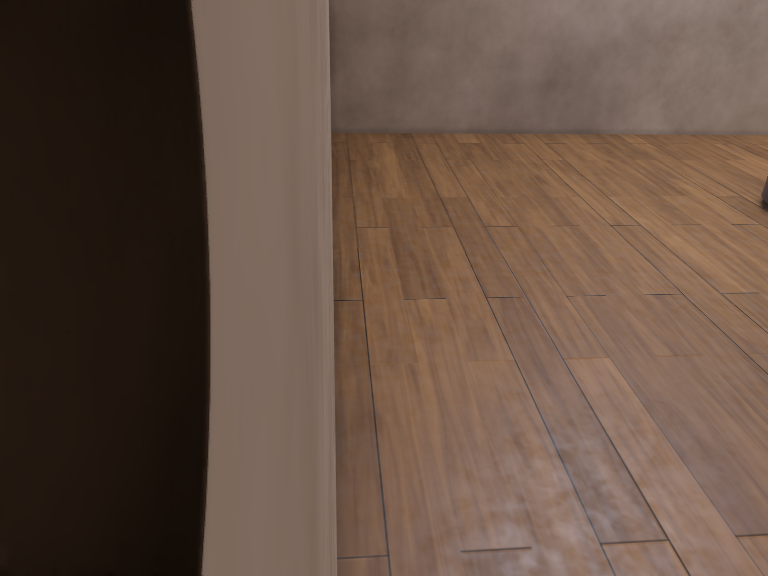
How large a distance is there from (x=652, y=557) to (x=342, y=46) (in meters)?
3.030

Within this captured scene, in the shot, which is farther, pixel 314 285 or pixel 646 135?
pixel 646 135

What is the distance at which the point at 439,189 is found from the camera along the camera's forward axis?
2.734 m

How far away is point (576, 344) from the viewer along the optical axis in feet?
5.386

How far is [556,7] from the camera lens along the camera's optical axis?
3.335 meters

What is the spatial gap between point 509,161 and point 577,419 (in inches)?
80.55

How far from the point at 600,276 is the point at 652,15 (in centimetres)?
222.2

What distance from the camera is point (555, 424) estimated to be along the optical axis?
4.440 feet

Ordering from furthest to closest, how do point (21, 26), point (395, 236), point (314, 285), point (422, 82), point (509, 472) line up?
point (422, 82) > point (395, 236) > point (509, 472) > point (21, 26) > point (314, 285)

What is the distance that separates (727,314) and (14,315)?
2013mm

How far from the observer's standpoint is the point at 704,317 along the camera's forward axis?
5.863 ft

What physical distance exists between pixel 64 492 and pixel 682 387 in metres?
1.567

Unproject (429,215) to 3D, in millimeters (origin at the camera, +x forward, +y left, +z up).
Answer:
(2450, -189, 301)

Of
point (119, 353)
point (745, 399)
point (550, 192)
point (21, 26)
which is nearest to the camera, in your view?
point (21, 26)

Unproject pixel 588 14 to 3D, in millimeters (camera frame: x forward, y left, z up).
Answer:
(3367, -1168, 1562)

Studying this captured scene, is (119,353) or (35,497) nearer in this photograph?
(35,497)

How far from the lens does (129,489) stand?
0.782 ft

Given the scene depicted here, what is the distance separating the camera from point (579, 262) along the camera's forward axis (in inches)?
82.57

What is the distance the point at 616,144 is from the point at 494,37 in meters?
0.959

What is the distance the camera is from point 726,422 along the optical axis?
4.508 ft

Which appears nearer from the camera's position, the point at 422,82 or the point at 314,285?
the point at 314,285

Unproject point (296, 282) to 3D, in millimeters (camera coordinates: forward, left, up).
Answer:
(63, 9, 1)

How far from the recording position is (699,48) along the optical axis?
3.509 m
